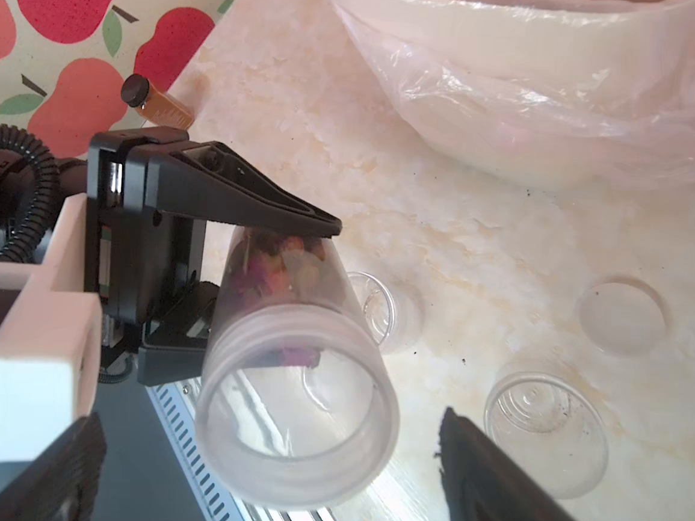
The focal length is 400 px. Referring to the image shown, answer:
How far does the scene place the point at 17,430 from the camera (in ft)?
0.290

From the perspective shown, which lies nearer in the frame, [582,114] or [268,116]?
[582,114]

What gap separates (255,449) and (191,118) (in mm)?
570

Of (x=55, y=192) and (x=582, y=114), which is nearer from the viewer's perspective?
(x=55, y=192)

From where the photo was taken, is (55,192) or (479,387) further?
(479,387)

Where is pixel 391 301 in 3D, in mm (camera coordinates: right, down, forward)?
(41, 38, 449)

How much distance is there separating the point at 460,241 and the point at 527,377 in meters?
0.124

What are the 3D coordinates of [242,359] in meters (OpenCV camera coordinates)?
(-0.029, 0.024, 0.108)

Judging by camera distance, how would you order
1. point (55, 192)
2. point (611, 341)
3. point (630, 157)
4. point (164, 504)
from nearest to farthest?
point (55, 192) → point (630, 157) → point (611, 341) → point (164, 504)

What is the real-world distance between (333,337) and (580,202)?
14.65 inches

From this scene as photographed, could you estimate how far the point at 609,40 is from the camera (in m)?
0.180

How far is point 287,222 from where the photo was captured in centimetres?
16.0

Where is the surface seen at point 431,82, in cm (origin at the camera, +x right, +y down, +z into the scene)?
(4.4, -9.2, 22.8)

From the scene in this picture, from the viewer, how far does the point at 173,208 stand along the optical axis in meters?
0.148

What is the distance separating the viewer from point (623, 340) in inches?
15.23

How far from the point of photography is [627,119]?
0.683 feet

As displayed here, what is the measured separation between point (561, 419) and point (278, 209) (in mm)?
335

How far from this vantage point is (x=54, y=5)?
46.5cm

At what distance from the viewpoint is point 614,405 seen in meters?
0.383

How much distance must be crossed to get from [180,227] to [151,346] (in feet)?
0.170

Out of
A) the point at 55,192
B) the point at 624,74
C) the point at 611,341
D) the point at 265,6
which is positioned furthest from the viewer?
the point at 265,6

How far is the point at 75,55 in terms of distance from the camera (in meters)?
0.526

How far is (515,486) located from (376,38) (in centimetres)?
21.4
